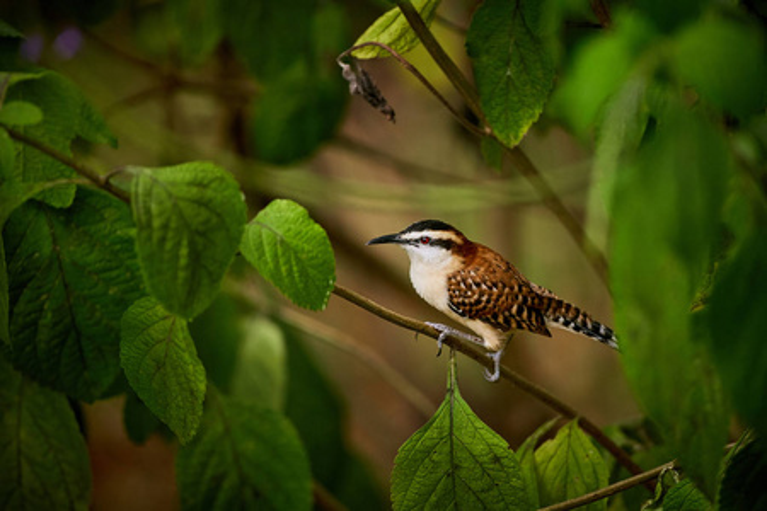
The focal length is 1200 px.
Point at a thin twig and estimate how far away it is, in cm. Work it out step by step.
Location: (503, 373)
Endpoints: (336, 285), (640, 469)
Span in pixels = √((640 - 336)² + (469 - 285)²) = 355 px
True span ≈ 20.3 cm
Distance from the camera = focal length × true span / span in pixels = 1200 × 20.3 / 355 = 68.6 cm
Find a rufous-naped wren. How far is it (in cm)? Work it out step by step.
Location: (484, 290)
Endpoints: (377, 237), (616, 348)
Span in pixels = √((616 - 377)² + (348 - 237)²) = 264 px
True span ≈ 17.4 cm
Distance from the camera = focal length × true span / span in pixels = 1200 × 17.4 / 264 = 79.1 cm
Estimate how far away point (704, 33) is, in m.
0.458
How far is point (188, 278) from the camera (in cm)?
55.2
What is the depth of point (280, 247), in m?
0.618
